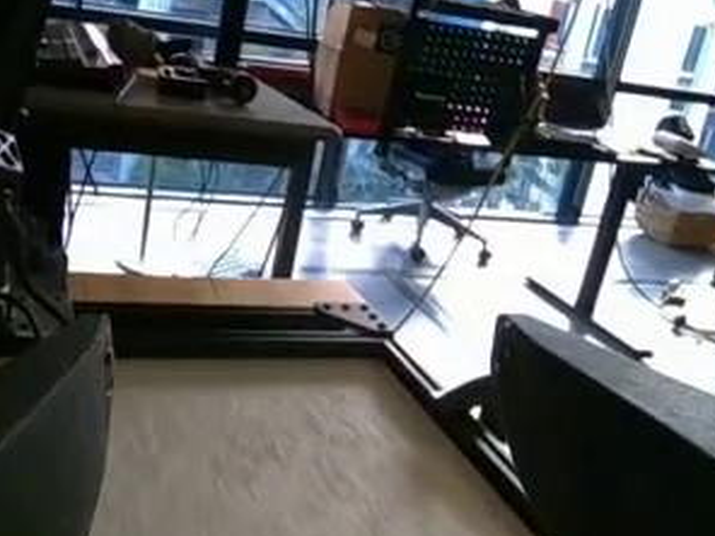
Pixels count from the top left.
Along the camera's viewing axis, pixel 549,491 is 0.1 m out.
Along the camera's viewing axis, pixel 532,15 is 2.5 m out.
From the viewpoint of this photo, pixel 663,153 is 3.2 m away.
